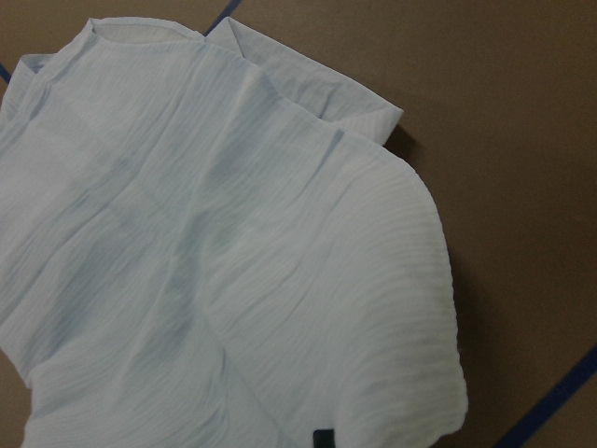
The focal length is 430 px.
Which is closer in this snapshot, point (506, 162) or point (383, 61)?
point (506, 162)

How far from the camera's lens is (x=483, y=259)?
28.4 cm

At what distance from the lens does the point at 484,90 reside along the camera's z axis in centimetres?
30.6

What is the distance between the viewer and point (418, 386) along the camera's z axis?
16.7cm

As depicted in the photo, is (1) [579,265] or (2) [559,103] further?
(2) [559,103]

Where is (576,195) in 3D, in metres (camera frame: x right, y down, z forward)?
(0.175, -0.017, 0.273)

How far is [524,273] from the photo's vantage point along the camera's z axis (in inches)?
10.78

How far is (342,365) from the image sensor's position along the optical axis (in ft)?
0.588

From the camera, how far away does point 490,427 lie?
26.4 centimetres

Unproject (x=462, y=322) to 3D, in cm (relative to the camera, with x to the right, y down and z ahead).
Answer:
(10.6, 6.5, 28.0)

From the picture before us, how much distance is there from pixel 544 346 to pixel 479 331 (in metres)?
0.037

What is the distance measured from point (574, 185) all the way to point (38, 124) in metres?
0.455

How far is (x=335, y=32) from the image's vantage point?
356mm

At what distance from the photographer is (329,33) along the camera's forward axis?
0.357m

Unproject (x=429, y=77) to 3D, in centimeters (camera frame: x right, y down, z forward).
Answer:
(9.7, -10.9, 32.1)

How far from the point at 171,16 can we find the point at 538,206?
1.170ft

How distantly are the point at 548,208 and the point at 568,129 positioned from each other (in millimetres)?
55

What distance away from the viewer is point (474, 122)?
0.998 ft

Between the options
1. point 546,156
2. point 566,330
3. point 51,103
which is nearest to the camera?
point 566,330

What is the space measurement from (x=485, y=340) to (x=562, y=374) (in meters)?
0.045

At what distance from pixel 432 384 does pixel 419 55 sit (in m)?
0.250

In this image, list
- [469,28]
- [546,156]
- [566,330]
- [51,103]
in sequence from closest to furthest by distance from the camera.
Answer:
1. [566,330]
2. [546,156]
3. [469,28]
4. [51,103]

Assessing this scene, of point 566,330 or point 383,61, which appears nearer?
point 566,330
